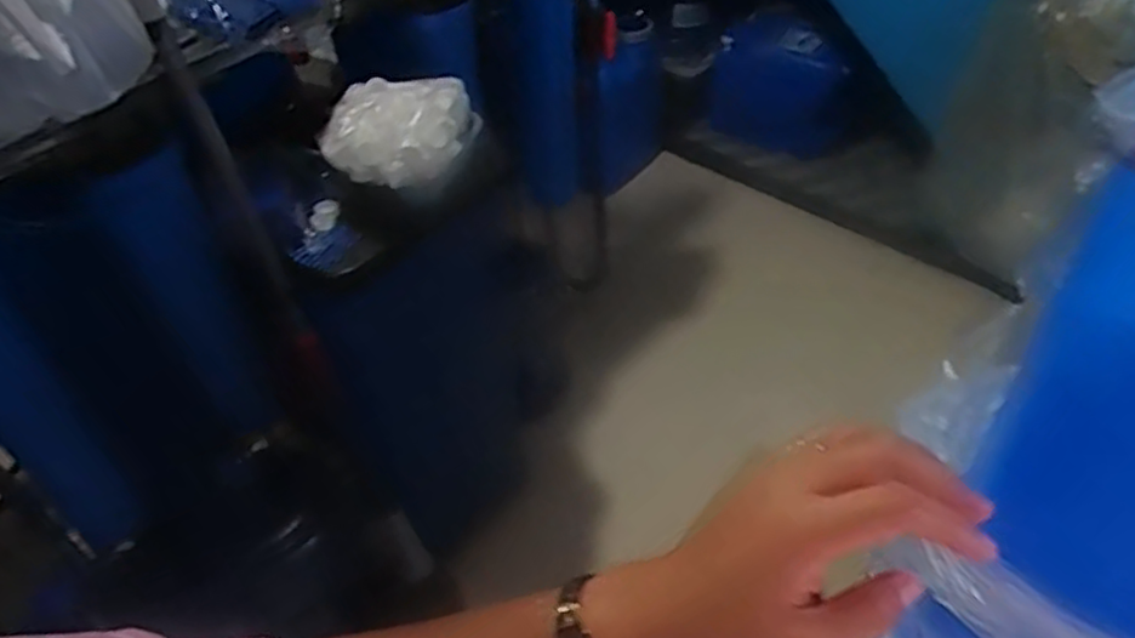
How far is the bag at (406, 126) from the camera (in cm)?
109.9
